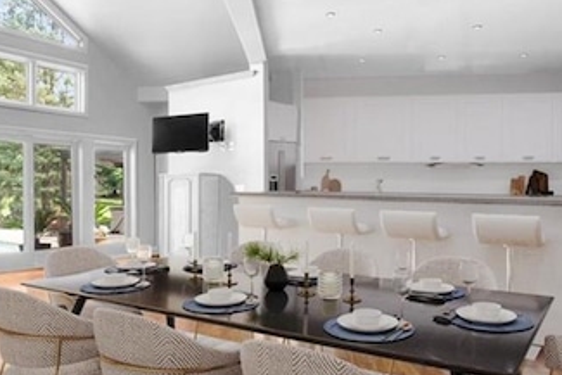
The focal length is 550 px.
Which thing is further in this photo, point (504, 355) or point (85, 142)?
point (85, 142)

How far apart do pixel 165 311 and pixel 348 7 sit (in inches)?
174

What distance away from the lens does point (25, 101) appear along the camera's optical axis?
7.63 metres

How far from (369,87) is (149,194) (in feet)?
13.5

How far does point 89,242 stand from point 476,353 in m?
7.84

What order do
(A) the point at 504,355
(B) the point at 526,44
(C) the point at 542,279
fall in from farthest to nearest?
(B) the point at 526,44
(C) the point at 542,279
(A) the point at 504,355

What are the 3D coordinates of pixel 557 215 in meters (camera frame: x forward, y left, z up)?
(4.24, -1.97, -0.20)

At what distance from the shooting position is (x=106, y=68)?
29.0ft

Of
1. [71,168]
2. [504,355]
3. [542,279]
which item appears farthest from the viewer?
[71,168]

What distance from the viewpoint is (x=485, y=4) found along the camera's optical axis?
5613mm

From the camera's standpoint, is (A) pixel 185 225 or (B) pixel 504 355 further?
(A) pixel 185 225

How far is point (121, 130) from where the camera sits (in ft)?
29.7

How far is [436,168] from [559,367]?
6740 mm

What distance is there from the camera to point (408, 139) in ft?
28.1

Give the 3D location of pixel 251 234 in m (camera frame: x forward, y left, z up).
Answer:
(5.75, 0.33, -0.49)

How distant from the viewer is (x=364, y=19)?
6.04 m

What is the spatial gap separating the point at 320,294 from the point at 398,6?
4.09m

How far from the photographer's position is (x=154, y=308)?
219 centimetres

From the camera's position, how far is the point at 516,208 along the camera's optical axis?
4333mm

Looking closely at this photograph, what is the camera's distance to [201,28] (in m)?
7.81

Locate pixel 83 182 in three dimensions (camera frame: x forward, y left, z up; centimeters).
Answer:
(847, 319, 8)

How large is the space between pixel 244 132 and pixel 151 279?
15.6ft

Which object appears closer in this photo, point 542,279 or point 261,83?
point 542,279
